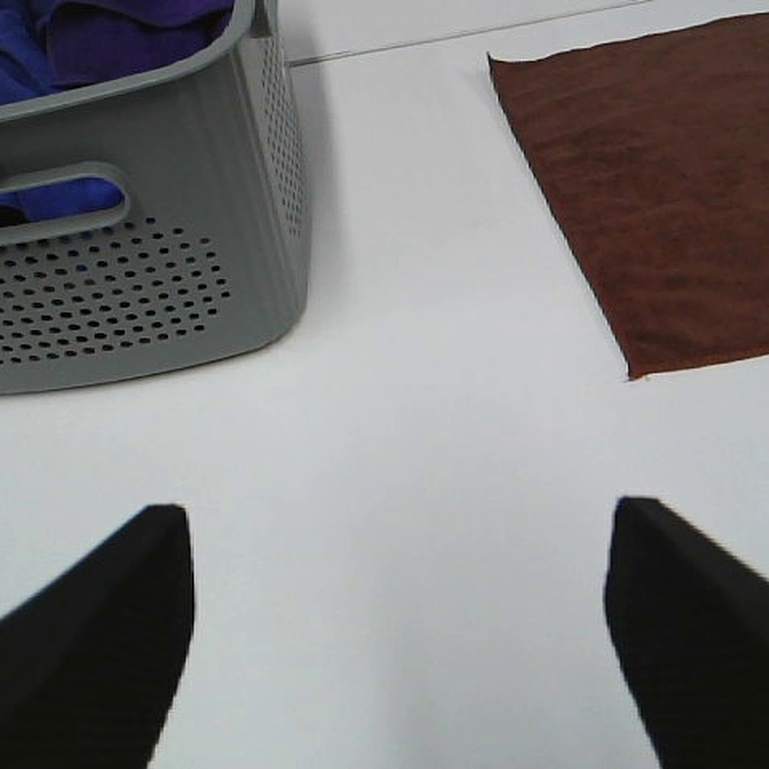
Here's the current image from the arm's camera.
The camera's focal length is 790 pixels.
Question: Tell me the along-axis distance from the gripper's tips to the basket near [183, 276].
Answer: Approx. 11.9 inches

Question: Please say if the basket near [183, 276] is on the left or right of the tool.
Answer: Left

